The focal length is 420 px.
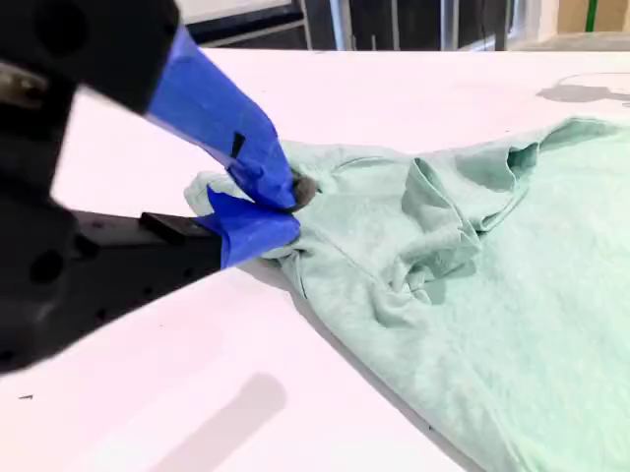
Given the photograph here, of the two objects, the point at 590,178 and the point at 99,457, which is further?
the point at 590,178

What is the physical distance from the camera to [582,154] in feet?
0.709

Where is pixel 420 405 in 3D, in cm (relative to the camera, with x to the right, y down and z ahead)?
(2.1, 5.0, 10.9)

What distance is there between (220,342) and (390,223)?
82 millimetres

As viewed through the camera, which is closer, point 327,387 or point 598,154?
point 327,387

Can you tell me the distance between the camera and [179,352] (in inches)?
5.79

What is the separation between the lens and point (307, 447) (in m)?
0.108

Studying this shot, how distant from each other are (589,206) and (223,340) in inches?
6.13

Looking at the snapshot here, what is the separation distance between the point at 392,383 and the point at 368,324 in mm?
21

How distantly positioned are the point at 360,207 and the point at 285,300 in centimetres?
5.6

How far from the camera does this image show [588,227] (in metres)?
0.167

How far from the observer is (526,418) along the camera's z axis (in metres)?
0.103

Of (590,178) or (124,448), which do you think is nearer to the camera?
(124,448)

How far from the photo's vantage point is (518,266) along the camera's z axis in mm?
152

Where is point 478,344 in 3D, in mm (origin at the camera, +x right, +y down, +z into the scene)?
(41, 37, 124)

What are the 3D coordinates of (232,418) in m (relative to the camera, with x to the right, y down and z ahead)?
(-0.029, 0.058, 0.119)

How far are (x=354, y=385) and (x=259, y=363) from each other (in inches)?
1.30

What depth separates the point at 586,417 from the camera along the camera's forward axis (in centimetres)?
10.1

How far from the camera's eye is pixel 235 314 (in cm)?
16.0

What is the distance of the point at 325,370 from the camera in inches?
5.07
